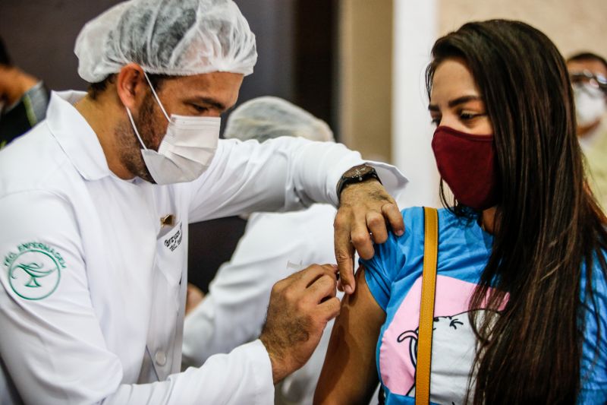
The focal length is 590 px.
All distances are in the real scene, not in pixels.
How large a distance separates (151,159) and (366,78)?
50.7 inches

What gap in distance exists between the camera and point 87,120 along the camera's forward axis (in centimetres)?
126

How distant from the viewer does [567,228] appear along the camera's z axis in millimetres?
1172

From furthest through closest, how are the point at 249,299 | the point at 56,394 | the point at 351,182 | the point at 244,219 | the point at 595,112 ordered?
the point at 595,112, the point at 244,219, the point at 249,299, the point at 351,182, the point at 56,394

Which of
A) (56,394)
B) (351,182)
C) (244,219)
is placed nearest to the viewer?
(56,394)

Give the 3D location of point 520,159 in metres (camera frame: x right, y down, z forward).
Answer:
(0.42, -0.08, 1.16)

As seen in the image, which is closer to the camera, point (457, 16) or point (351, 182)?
point (351, 182)

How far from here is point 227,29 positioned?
122 cm

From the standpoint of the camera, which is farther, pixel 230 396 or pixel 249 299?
pixel 249 299

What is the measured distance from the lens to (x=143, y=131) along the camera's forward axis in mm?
1245

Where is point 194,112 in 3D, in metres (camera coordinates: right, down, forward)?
(-0.23, -0.19, 1.26)

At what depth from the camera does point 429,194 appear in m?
2.19

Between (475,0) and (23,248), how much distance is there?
2134 mm

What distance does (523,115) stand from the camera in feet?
3.73

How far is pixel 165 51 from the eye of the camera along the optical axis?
3.90 feet

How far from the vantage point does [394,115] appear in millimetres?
2336

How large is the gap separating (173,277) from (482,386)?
2.39 ft

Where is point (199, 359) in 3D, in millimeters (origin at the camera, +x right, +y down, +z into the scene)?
(-324, 490, 1852)

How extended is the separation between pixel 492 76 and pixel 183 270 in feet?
2.82

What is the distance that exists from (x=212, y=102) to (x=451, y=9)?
158cm

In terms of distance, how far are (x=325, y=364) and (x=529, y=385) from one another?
43 centimetres

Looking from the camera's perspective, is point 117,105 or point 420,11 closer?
point 117,105

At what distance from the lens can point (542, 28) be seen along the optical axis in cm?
271
